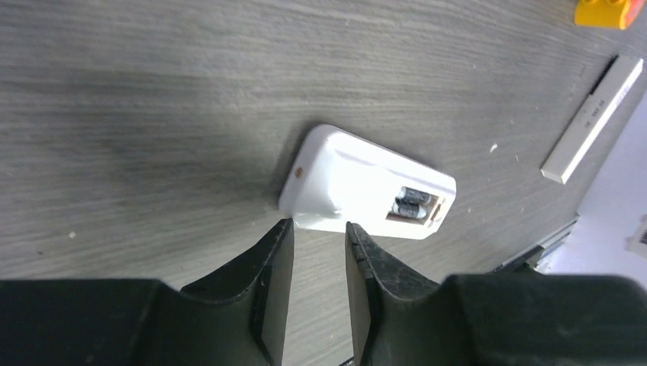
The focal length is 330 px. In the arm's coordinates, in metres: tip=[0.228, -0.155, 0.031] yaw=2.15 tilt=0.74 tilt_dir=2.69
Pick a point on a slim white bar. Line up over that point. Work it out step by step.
Slim white bar: pixel (600, 104)
Going straight down, the gripper lands at: (310, 219)
Offset right in the image: about 0.397 m
Offset up in the image: about -0.016 m (measured parallel to the ground, though from here the point appears above the landing spot)
Image right, in the arm's axes = (cos(yaw), sin(yaw)) = (cos(2.15), sin(2.15)) = (-0.547, 0.837)
Image up, in the arm's axes = (-sin(yaw), cos(yaw)) = (-0.837, -0.547)
Move = offset right * image right + offset up * image up = 0.397 * (-0.547, 0.837) + (-0.016) * (-0.837, -0.547) = (-0.204, 0.341) m
Target = tip + move = (0.228, -0.155) + (-0.204, 0.341) = (0.024, 0.186) m
Length of the move = sqrt((-0.204)^2 + 0.341^2) = 0.397 m
Lined up before moving (within 0.02 m)? 0.397 >= 0.02, so no
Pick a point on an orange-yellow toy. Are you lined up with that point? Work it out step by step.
Orange-yellow toy: pixel (596, 18)
Going straight down, the gripper lands at: (310, 219)
Offset right in the image: about 0.272 m
Offset up in the image: about 0.074 m
Image right, in the arm's axes = (cos(yaw), sin(yaw)) = (cos(2.15), sin(2.15)) = (-0.547, 0.837)
Image up, in the arm's axes = (-sin(yaw), cos(yaw)) = (-0.837, -0.547)
Move = offset right * image right + offset up * image up = 0.272 * (-0.547, 0.837) + 0.074 * (-0.837, -0.547) = (-0.211, 0.187) m
Target = tip + move = (0.228, -0.155) + (-0.211, 0.187) = (0.017, 0.032) m
Length of the move = sqrt((-0.211)^2 + 0.187^2) = 0.282 m
Lined up (within 0.02 m)? 0.282 >= 0.02, so no
